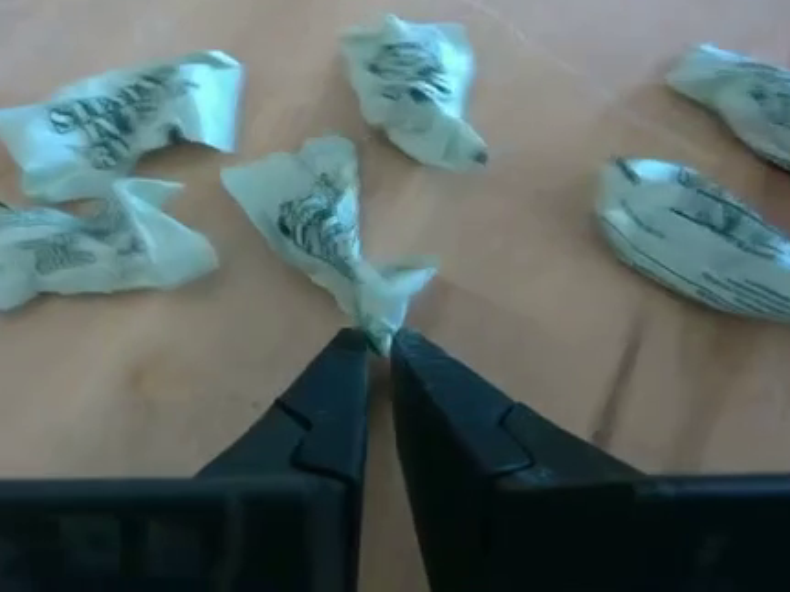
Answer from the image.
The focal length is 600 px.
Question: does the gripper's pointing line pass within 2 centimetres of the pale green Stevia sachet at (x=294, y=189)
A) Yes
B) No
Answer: B

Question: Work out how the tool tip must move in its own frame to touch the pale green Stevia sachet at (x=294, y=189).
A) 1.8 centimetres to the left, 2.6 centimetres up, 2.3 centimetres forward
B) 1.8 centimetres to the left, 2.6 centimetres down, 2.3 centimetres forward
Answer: A

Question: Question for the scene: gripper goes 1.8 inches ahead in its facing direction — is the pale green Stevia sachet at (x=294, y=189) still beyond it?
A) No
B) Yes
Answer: A

